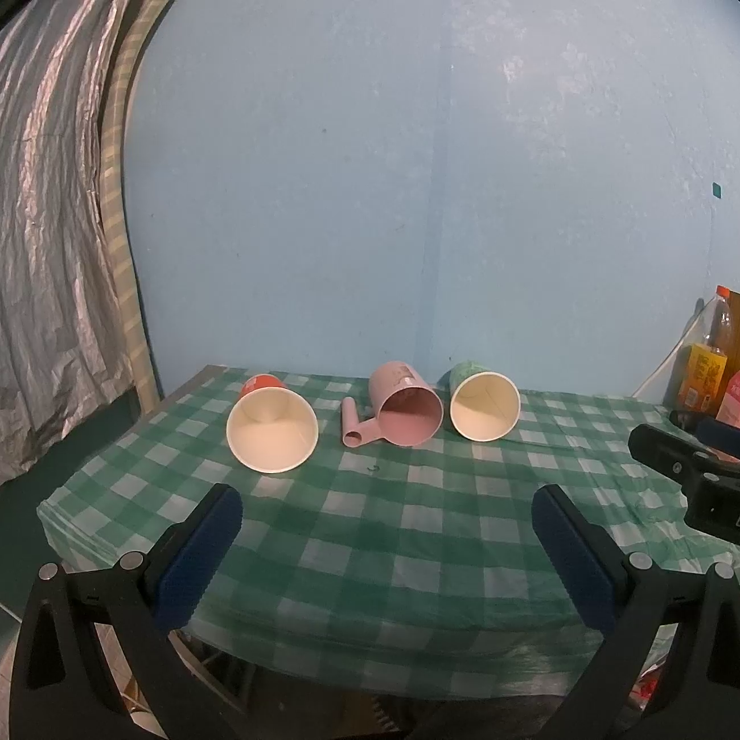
* **the green patterned paper cup real width:** 8.7 cm
* **the green patterned paper cup distance from viewpoint:** 44.3 cm
* **estimated 3D distance, the green patterned paper cup at x=482, y=406 to the tube handle at x=349, y=423:** 17.5 cm
* **the tube handle z distance from camera:** 39.1 cm
